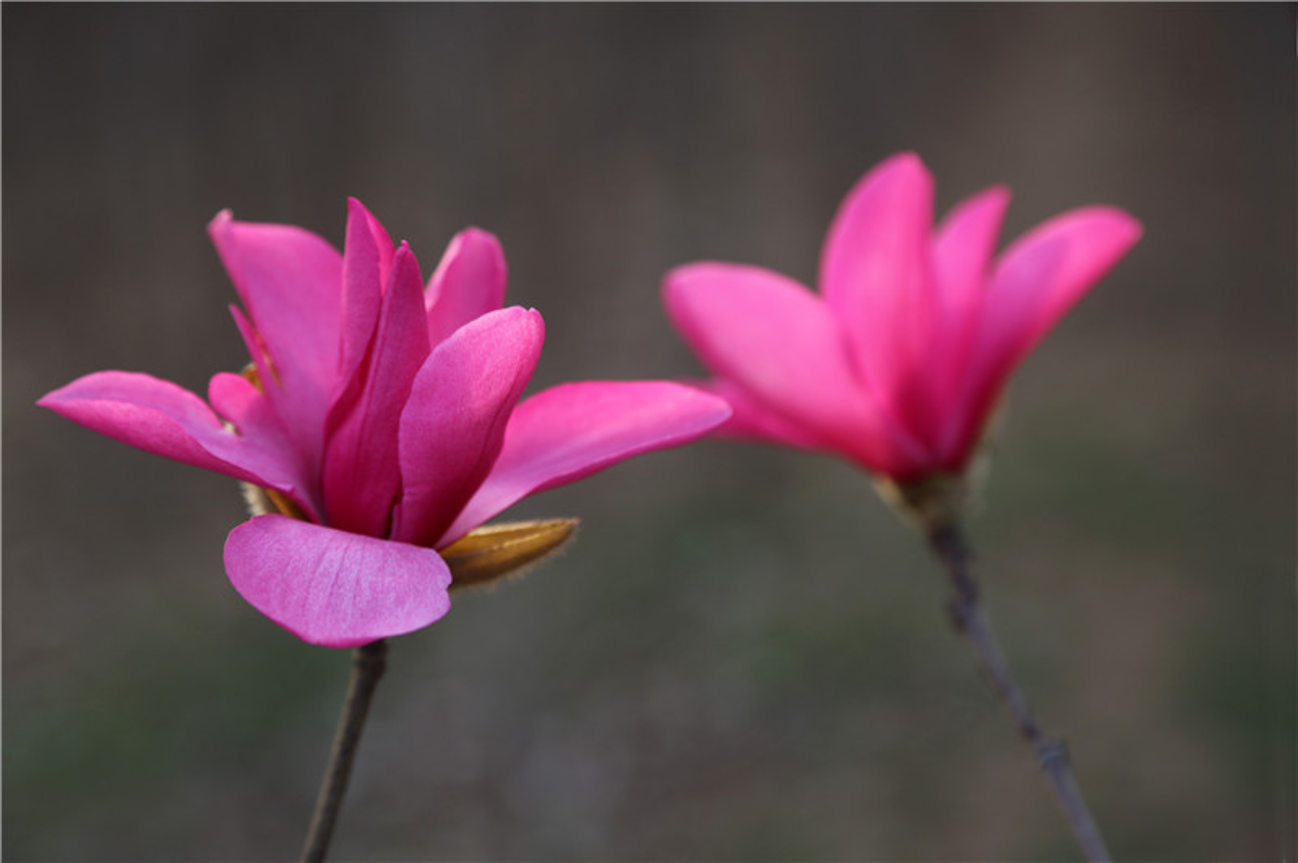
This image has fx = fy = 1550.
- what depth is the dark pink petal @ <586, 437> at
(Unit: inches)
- The depth is 10.3 in.
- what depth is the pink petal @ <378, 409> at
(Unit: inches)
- The depth is 9.8 in.
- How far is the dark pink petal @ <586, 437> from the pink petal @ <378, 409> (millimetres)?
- About 35 mm, straight-line.
